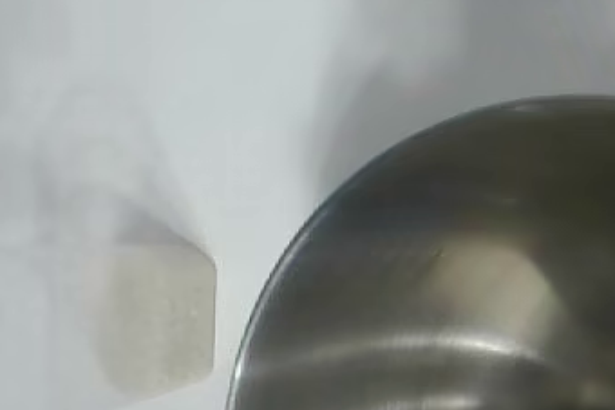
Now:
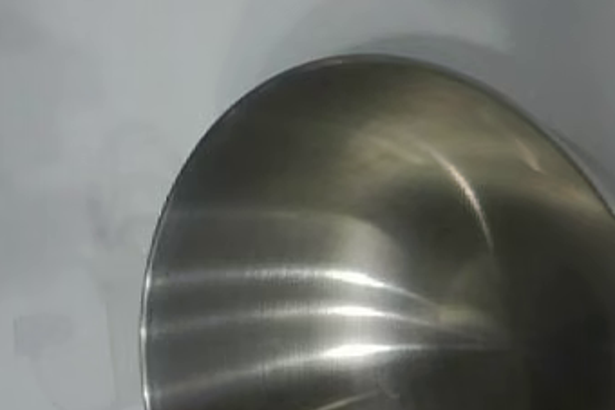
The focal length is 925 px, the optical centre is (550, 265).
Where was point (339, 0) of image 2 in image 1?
[381, 9]
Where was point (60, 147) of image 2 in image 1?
[15, 109]
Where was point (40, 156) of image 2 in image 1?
out of view
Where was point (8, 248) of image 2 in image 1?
out of view
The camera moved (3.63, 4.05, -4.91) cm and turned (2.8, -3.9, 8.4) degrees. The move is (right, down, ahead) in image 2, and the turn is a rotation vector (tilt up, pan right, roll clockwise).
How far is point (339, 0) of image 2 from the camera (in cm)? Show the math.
Same point in image 1: (381, 9)
Lens distortion: small
With the camera's turn undone = (381, 9) rotated by (-2.8, 3.9, -8.4) degrees = (415, 82)
Shift in y = 82 - 0 = 82 px
Pixels from centre = 82 - 265 = -183 px
Depth = (focal length × move down - pixels from centre × move ahead) / shift = (925 × 4.05 - (-183) × (-4.91)) / 82 = (3746.25 - 898.53) / 82 = 2847.72 / 82 = 34.7 cm
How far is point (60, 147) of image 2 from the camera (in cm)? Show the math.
Same point in image 1: (15, 109)
Lens distortion: too large to triangulate
Depth ≈ 42.8 cm
